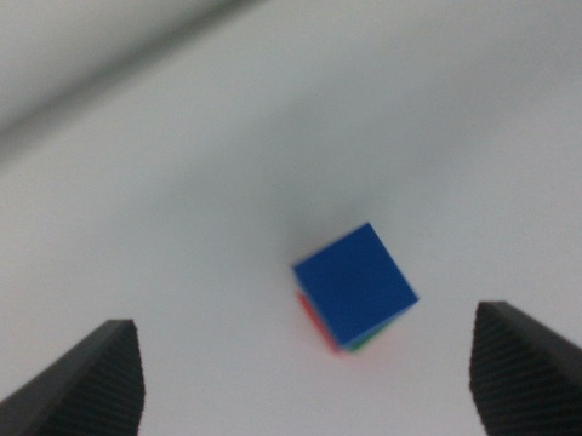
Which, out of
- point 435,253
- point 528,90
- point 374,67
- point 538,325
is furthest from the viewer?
point 374,67

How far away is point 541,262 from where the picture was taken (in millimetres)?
436

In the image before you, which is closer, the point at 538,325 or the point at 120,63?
the point at 538,325

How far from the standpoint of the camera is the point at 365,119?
19.52 inches

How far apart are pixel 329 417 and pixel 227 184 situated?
0.22 meters

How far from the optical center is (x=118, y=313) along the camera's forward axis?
0.47 meters

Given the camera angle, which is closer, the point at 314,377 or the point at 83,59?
the point at 314,377

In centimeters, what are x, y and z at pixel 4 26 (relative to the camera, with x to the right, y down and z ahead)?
(-23.7, -15.9, 45.6)

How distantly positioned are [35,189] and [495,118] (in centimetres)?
42.6

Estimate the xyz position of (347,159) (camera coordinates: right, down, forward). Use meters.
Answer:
(0.050, -0.052, 0.486)

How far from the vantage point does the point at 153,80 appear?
550mm

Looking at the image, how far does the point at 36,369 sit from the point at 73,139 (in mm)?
218

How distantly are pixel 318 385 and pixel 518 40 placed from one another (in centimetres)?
34.7

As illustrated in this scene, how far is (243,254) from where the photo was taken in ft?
1.54

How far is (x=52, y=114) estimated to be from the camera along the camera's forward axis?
564mm

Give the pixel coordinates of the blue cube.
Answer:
(357, 287)

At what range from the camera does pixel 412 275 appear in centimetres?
44.4

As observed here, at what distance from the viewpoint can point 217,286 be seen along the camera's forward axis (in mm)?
464
